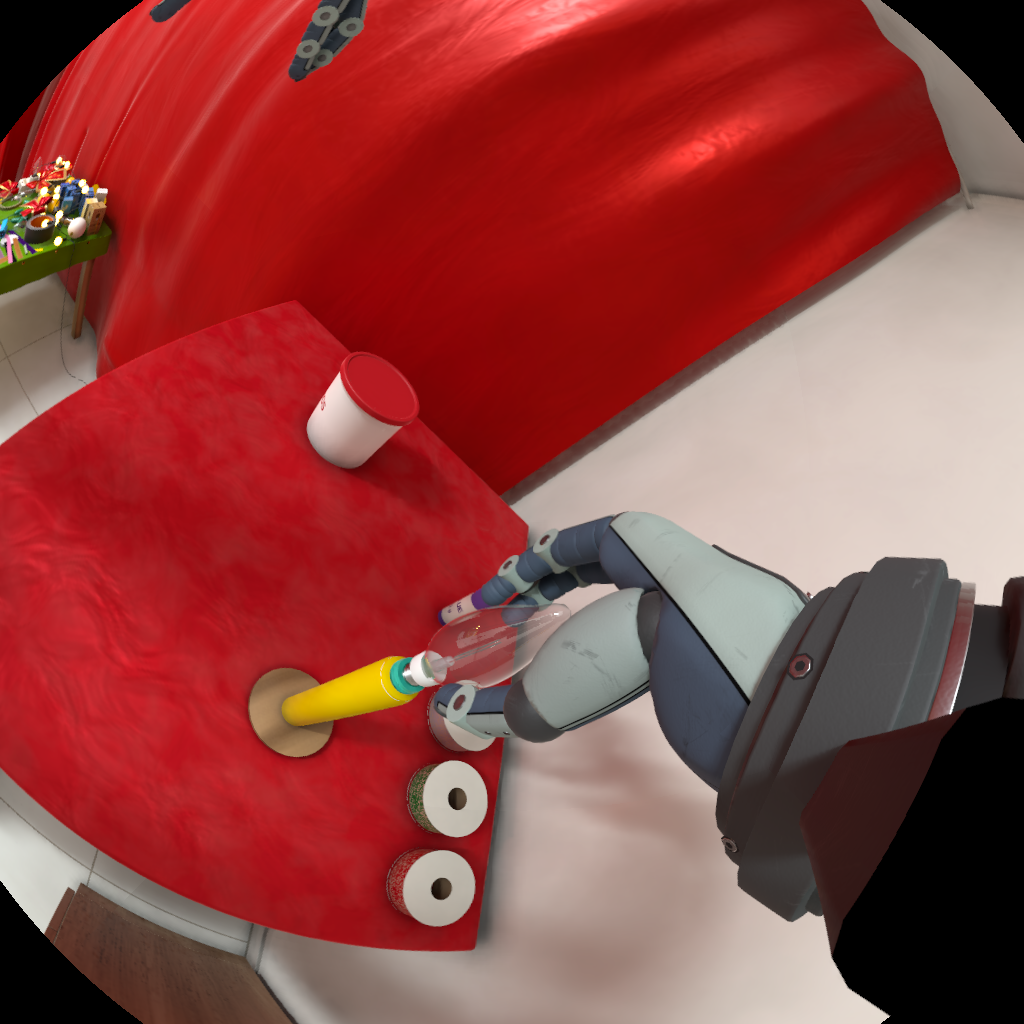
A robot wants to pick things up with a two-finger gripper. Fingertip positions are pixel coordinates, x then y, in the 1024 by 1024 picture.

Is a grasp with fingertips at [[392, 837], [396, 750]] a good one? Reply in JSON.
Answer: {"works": false, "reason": "misses"}

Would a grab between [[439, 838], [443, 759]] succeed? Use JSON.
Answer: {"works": true}

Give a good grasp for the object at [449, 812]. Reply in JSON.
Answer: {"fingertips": [[444, 838], [445, 759]]}

